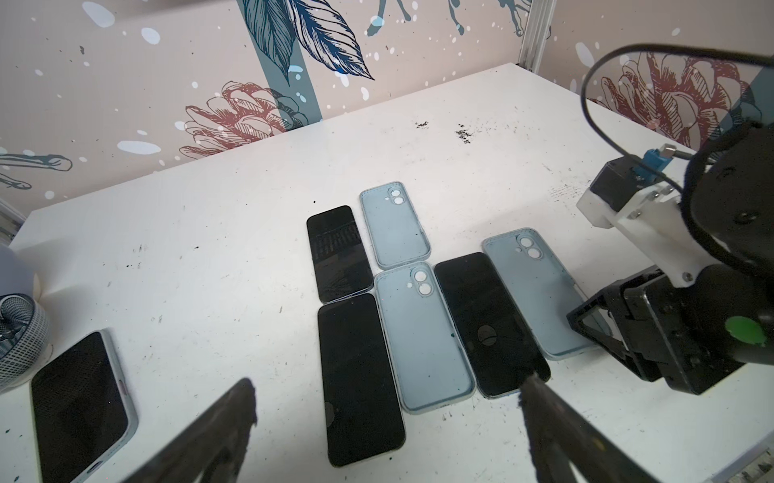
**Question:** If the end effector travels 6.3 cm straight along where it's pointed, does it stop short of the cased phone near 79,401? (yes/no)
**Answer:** yes

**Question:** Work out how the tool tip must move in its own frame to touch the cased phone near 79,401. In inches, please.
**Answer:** Go 12.5 in to the left, 7.3 in down and 4.9 in forward.

